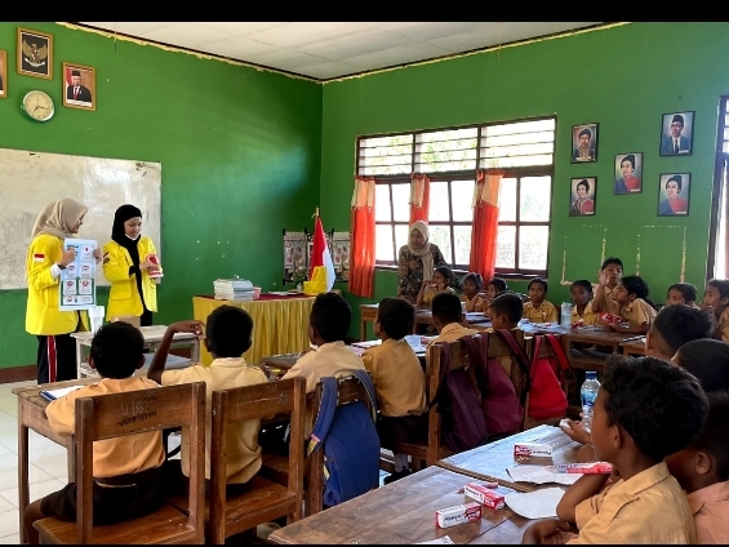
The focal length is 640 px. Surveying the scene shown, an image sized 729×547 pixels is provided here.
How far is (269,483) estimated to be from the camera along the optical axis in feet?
7.55

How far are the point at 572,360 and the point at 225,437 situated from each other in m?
3.38

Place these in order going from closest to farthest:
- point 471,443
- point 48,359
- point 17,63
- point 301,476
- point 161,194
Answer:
point 301,476 → point 471,443 → point 48,359 → point 17,63 → point 161,194

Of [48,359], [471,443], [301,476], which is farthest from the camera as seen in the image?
[48,359]

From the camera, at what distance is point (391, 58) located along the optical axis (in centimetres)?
702

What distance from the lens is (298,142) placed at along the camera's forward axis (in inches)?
306

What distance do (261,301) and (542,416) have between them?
3.36m

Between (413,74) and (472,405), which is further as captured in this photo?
(413,74)

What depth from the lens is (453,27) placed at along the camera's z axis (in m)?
5.91

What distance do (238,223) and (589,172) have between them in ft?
12.3

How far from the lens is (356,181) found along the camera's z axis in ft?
25.1

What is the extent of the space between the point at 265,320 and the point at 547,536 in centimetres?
485

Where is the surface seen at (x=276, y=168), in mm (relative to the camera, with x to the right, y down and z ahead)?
(-1031, -1236, 7541)

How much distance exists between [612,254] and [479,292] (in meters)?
1.22

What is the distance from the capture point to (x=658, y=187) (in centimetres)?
544

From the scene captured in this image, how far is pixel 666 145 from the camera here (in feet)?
17.6

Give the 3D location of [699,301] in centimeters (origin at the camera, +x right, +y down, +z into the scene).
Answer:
(272, 22, 518)

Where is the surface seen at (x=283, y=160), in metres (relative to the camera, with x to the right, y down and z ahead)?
(-0.96, -1.34, 7.61)

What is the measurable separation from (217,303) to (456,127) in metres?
3.08

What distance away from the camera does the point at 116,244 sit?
4556 millimetres

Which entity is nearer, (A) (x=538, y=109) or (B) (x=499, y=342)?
(B) (x=499, y=342)

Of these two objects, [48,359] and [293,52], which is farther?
[293,52]

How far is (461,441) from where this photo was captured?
9.42 ft
